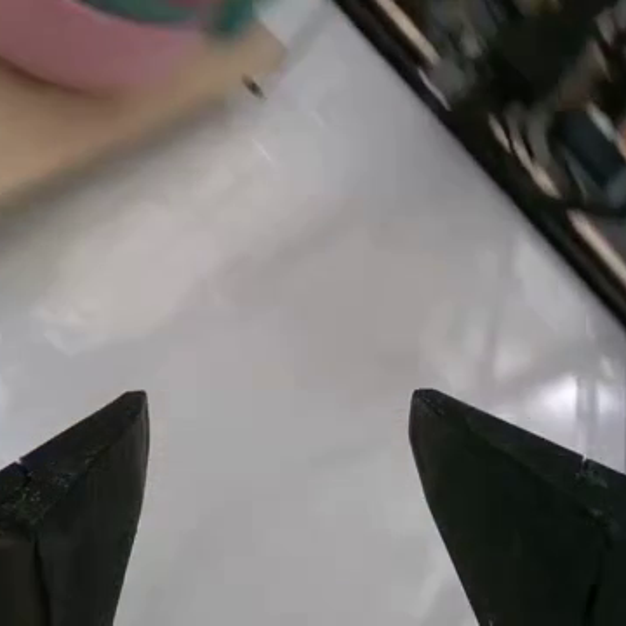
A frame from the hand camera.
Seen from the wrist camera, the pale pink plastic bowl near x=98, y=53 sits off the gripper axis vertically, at 8 centimetres up.
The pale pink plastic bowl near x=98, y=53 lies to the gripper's left.
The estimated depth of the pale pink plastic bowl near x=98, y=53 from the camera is 26 centimetres.
